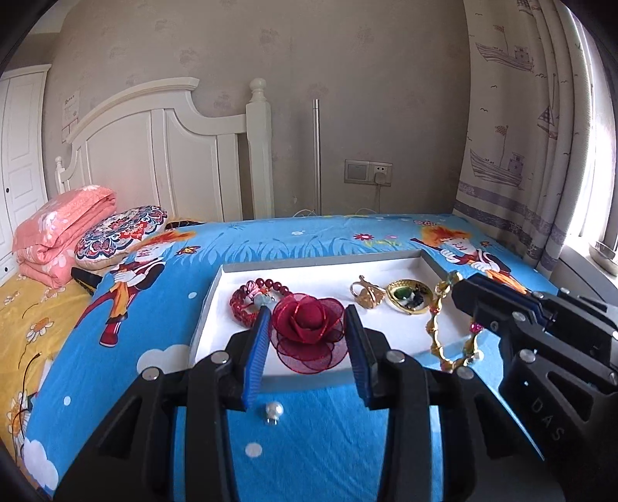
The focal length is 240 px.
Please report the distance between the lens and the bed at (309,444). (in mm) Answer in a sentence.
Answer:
The camera is separated from the bed at (309,444) by 133 millimeters.
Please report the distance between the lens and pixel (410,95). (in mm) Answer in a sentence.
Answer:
The camera is separated from pixel (410,95) by 664 millimeters.
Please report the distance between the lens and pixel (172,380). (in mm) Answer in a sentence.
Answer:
The camera is separated from pixel (172,380) by 68 millimeters.
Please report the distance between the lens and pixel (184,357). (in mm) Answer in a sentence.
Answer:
The camera is separated from pixel (184,357) by 200 millimeters.
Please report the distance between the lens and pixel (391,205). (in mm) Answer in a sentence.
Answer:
The camera is separated from pixel (391,205) by 859 millimeters.
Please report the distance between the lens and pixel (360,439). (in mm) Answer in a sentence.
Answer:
The camera is separated from pixel (360,439) by 134 millimeters.
